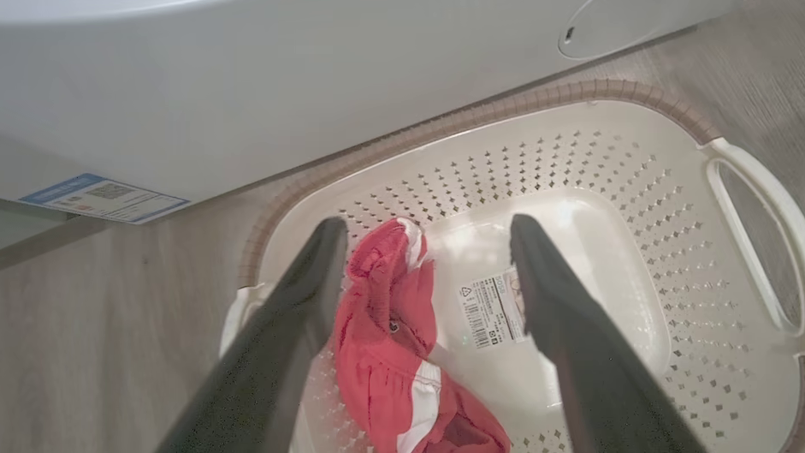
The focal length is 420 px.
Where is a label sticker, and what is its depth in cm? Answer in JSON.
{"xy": [494, 307], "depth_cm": 37.7}
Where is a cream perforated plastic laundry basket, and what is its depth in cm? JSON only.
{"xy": [592, 156], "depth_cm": 30.3}
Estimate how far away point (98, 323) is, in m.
0.455
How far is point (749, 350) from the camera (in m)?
0.229
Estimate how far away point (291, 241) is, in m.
0.291
